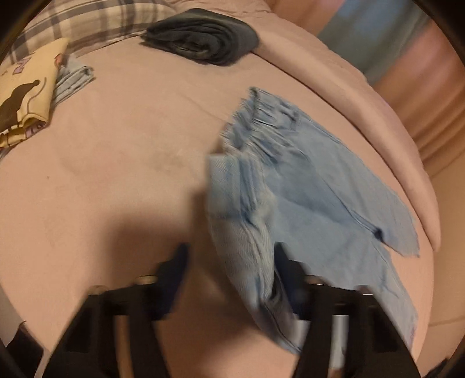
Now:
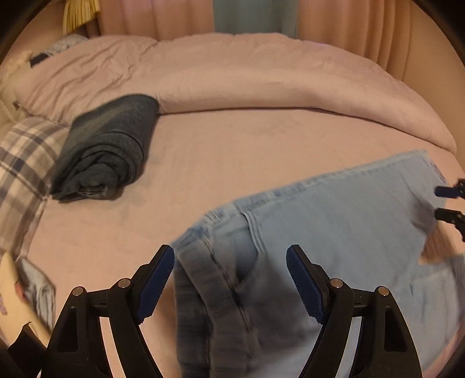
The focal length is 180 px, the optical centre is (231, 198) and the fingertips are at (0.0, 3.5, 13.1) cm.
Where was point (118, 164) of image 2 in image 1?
[226, 45]
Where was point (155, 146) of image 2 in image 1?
[242, 62]
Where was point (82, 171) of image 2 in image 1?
[195, 31]
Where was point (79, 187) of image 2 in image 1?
[178, 39]
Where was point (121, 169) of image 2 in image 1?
[223, 50]
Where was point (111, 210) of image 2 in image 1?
[192, 65]
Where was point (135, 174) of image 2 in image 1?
[225, 62]
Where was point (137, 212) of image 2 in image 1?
[215, 77]
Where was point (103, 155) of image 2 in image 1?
[221, 33]
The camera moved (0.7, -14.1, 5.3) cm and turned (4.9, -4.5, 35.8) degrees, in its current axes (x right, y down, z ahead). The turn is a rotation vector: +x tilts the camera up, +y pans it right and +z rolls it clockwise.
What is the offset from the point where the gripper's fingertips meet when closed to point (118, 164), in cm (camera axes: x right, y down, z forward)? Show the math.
In image 1: (226, 45)
Lens distortion: too large to triangulate
Depth by eye ≈ 18.6 cm
Right of the camera ≈ -14.0 cm
Down from the camera ≈ -4.2 cm
From the fingertips = (right, down, depth) − fingertips = (-14.0, -4.2, 18.6) − (0.0, 3.5, 13.1) = (-14.0, -7.7, 5.5) cm
Between the fingers? no
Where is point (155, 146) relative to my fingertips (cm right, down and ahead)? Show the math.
In image 1: (242, 62)
Lens distortion: too large to triangulate
Depth by eye ≈ 26.5 cm
Right of the camera ≈ -12.5 cm
Down from the camera ≈ -8.4 cm
From the fingertips = (right, down, depth) − fingertips = (-12.5, -8.4, 26.5) − (0.0, 3.5, 13.1) = (-12.5, -11.9, 13.4) cm
Between the fingers? no
